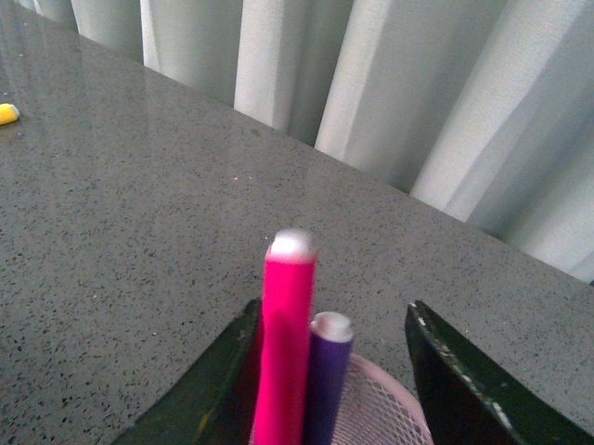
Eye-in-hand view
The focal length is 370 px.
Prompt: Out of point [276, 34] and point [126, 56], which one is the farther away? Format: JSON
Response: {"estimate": "point [126, 56]"}

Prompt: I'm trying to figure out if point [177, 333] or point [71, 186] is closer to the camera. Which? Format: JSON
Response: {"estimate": "point [177, 333]"}

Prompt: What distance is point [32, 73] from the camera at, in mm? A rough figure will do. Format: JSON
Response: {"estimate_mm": 424}

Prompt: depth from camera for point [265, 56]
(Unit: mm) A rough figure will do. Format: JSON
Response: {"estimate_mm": 395}

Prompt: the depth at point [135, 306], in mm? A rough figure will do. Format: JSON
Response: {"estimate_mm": 235}

